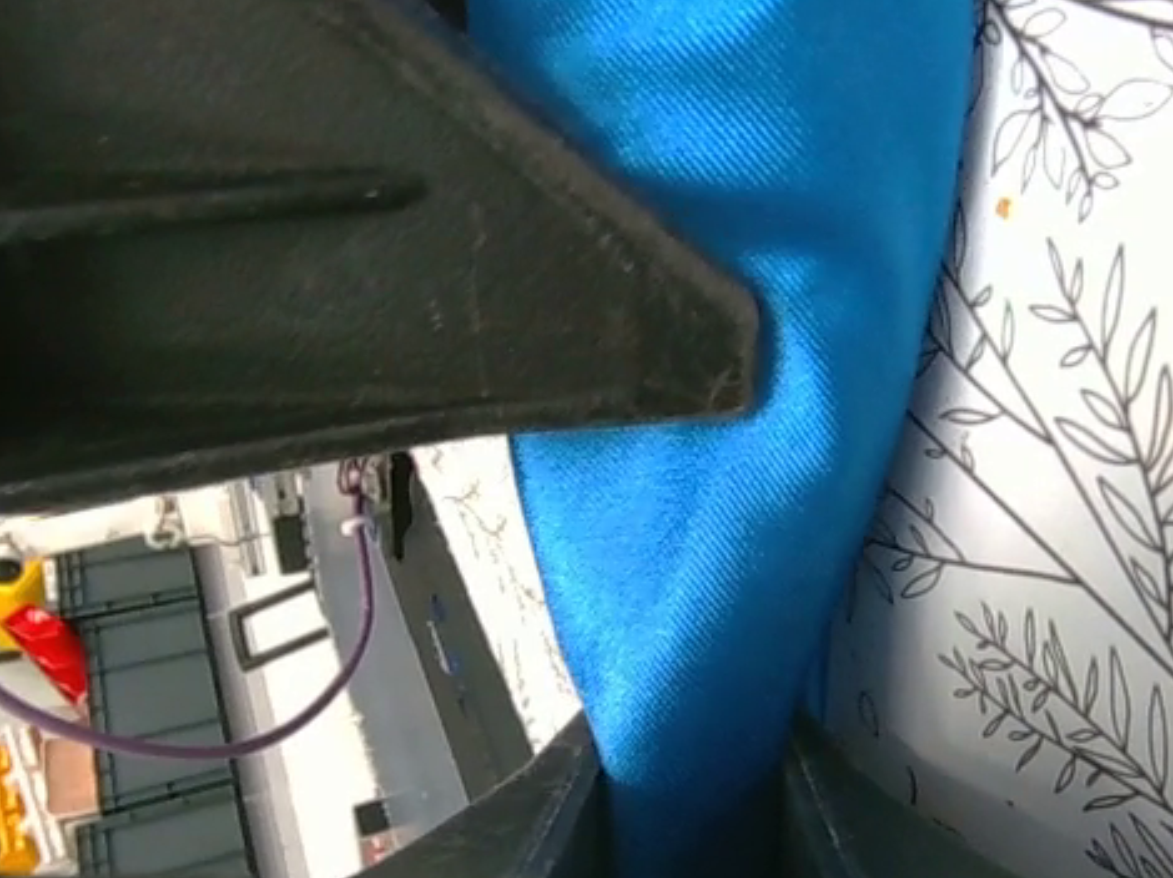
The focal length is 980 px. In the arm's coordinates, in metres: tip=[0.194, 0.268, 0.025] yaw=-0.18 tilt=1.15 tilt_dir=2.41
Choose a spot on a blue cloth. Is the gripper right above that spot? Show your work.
Blue cloth: at (784, 113)
Going straight down, the gripper lands at: (779, 691)
Gap right in the picture ≈ 0.034 m
Gap up in the picture ≈ 0.080 m
Picture right, in the arm's axes = (cos(yaw), sin(yaw)) = (cos(-0.18), sin(-0.18)) = (0.984, -0.179)
Picture up, in the arm's axes = (-sin(yaw), cos(yaw)) = (0.179, 0.984)
Move = gap right × picture right + gap up × picture up = 0.034 × (0.984, -0.179) + 0.080 × (0.179, 0.984) = (0.048, 0.073) m
Goal = tip + move = (0.194, 0.268) + (0.048, 0.073) = (0.242, 0.341) m
Distance to move = √(0.048² + 0.073²) = 0.087 m
Lined up (within 0.02 m)? 0.087 ≥ 0.02, so no
